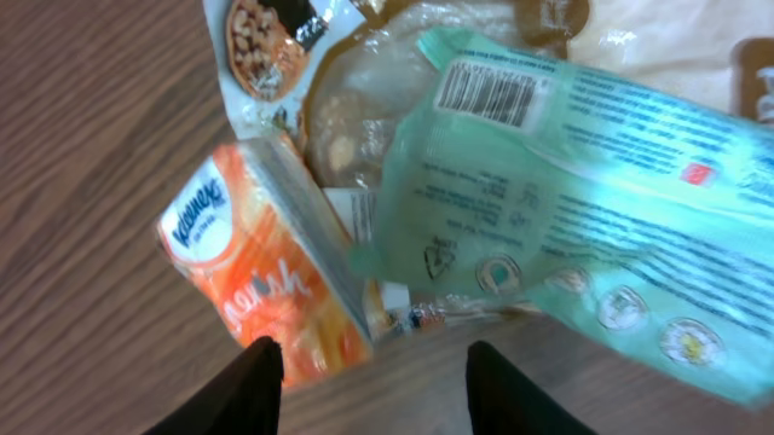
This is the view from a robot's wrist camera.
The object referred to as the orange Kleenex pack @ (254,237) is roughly 8cm long.
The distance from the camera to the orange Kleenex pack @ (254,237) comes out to 12cm.
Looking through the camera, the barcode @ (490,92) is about 11cm away.
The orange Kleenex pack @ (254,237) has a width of 5cm.
